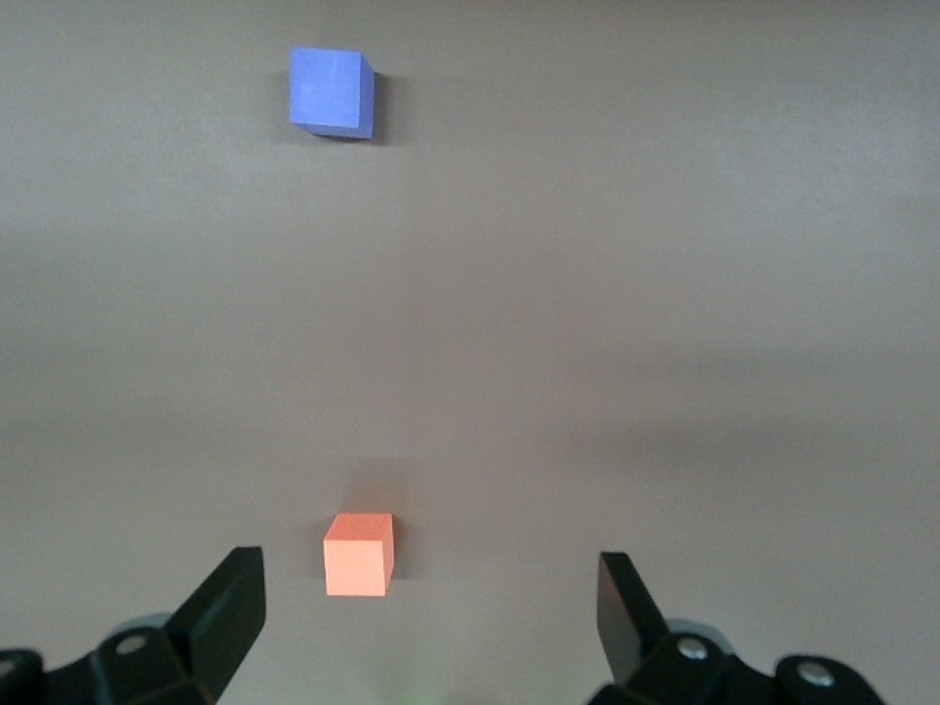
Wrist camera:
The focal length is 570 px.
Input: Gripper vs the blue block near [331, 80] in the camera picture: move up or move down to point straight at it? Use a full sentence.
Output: Judging by the wrist camera, the tool tip reaches alignment with the blue block near [331, 80] by moving up.
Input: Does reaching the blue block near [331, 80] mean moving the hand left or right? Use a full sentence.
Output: Aligning the TCP with the blue block near [331, 80] requires a shift to the left.
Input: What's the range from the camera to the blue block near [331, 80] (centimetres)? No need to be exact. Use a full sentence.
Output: Relative to the camera, the blue block near [331, 80] sits at a depth of 48 centimeters.
